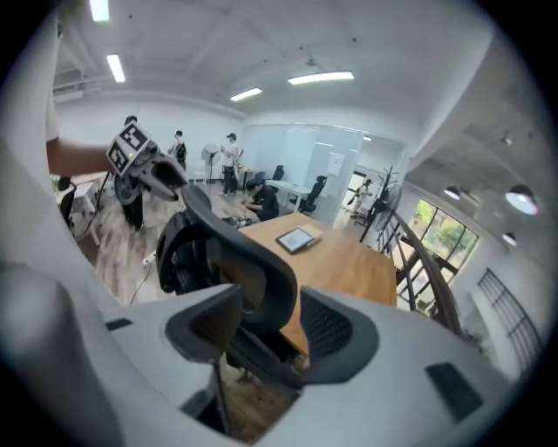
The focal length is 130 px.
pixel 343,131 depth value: 8 feet
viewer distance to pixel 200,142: 13 feet
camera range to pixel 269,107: 11 feet
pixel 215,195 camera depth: 11 feet
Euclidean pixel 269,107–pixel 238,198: 10 feet
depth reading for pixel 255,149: 14 feet
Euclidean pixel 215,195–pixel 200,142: 8 feet
